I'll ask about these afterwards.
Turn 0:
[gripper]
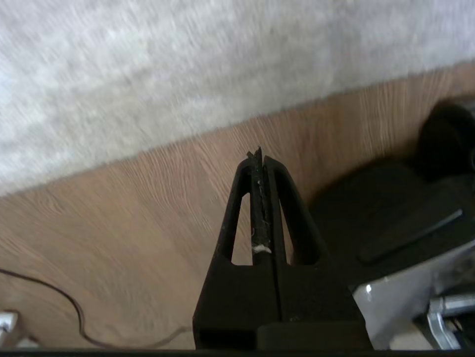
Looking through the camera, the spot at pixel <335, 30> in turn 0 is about 394 millimetres away.
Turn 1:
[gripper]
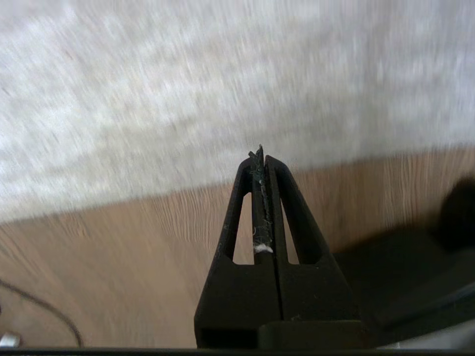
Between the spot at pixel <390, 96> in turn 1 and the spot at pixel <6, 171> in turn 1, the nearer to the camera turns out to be the spot at pixel <390, 96> in turn 1.
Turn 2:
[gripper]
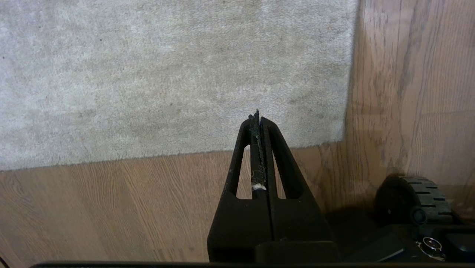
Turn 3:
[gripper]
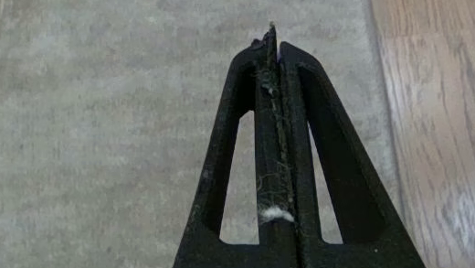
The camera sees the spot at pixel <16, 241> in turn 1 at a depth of 608 millimetres.
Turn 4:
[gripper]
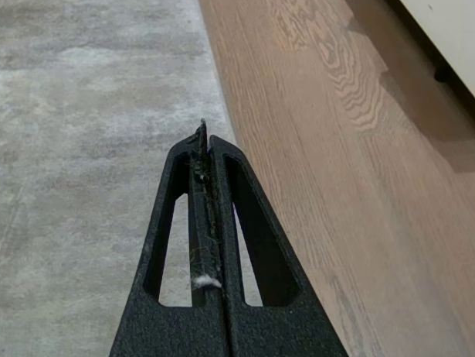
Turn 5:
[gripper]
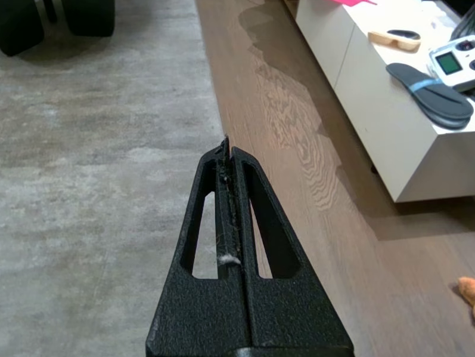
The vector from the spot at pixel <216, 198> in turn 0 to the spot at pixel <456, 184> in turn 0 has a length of 357 millimetres.
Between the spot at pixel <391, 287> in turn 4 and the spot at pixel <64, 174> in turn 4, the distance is 634 millimetres.
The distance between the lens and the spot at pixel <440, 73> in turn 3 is 739 millimetres.
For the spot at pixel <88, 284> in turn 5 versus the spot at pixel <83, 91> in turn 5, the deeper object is the spot at pixel <83, 91> in turn 5.
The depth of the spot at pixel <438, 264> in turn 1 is 377 millimetres.
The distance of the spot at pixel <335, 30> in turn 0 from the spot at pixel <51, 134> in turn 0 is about 407 millimetres.
